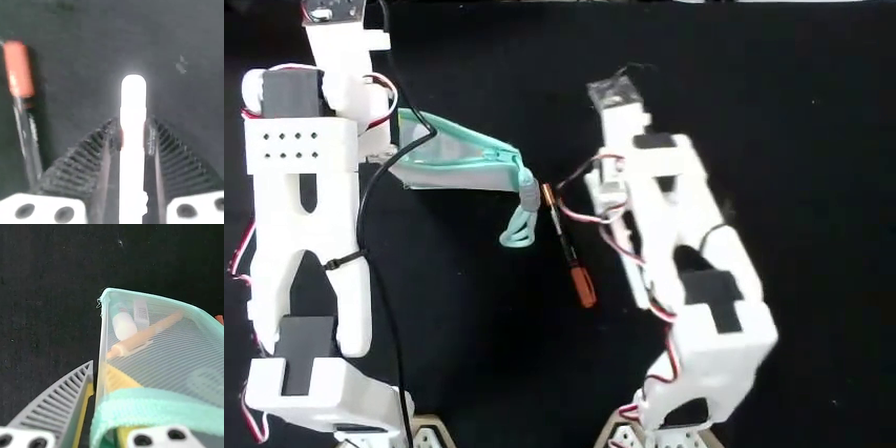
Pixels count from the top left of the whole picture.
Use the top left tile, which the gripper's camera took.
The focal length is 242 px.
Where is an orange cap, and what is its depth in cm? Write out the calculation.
Location: (18, 74)
Edge pixels: (13, 40), (23, 98)
Size in the image = √((23 − 13)² + (98 − 40)²) = 59 px
True size ≈ 2.8 cm
Distance from the camera = focal length × true size / size in the image = 242 × 2.8 / 59 = 11.5 cm
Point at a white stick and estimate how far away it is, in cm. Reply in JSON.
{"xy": [133, 96], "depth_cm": 12.3}
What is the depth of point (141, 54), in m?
0.121
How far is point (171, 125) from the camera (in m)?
0.131
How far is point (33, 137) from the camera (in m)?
0.129
